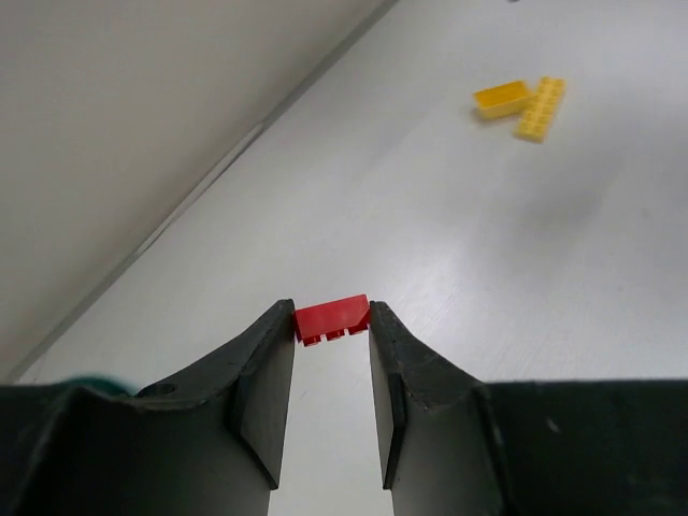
Which of these is closer to the viewer: the red brick @ (334, 314) or the spot at pixel (242, 318)?
Answer:
The red brick @ (334, 314)
Which has the larger depth value, the spot at pixel (573, 223) or the spot at pixel (173, 263)?
Answer:
The spot at pixel (173, 263)
Distance of the spot at pixel (582, 225) from the lens, in centimeters?
Answer:
43.1 cm
whether the spot at pixel (559, 392) is farther from the viewer than the spot at pixel (61, 356)
(Y/N)
Answer:
N
Is distance camera to the spot at pixel (270, 126) smaller than 110 cm? (Y/N)
Answer:
Y
How much distance lies between the spot at pixel (559, 392) and the red brick @ (334, 314), point to point, in centimeters?
Answer:
9.8 cm
What distance is there between the spot at pixel (573, 223) and the spot at pixel (270, 126), in centimeters?
Answer:
40.2 cm
